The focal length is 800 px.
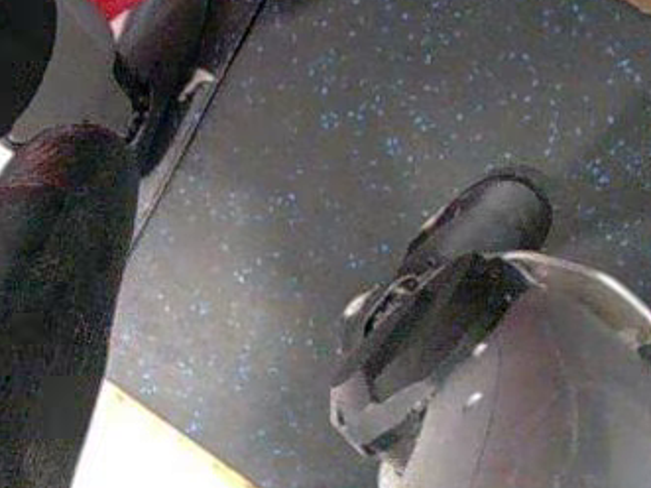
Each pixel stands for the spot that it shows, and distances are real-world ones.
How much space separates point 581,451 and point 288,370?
0.512 m

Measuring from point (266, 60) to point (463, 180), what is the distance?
0.179 metres

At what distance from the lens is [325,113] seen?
0.618 meters

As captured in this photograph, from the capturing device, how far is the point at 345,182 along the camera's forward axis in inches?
24.63

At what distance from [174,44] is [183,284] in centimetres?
20.0

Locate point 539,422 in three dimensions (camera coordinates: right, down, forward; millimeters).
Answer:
(45, 37, 179)

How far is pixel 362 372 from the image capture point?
299mm

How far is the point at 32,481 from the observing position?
0.068 meters

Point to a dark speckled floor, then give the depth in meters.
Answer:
(421,75), 0.601 meters

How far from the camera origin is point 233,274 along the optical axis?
66.0 cm

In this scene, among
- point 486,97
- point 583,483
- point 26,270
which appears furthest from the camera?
point 486,97

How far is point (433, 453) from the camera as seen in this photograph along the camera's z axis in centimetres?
20.7

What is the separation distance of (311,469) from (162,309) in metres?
0.180

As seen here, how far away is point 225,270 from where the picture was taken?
0.660 metres

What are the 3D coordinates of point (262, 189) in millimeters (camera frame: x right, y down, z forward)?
(-51, -44, 639)

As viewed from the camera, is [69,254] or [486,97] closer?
[69,254]

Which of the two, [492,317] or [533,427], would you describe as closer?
[533,427]

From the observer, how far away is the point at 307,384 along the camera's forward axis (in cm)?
66.6
